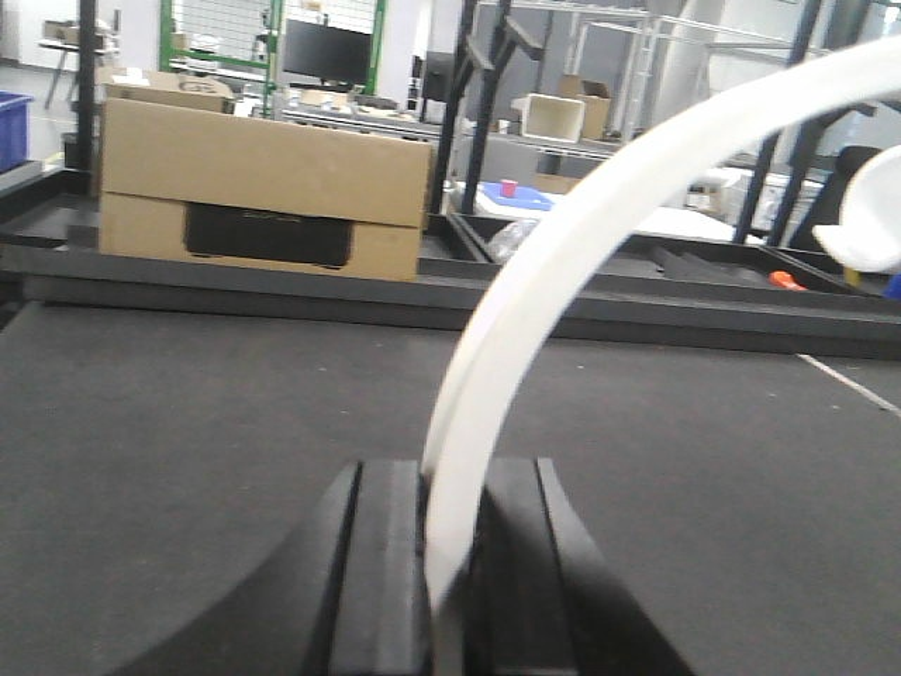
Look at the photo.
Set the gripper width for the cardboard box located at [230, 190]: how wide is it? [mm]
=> 209 mm
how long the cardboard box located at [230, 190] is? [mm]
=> 437 mm
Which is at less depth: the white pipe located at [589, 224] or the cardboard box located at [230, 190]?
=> the white pipe
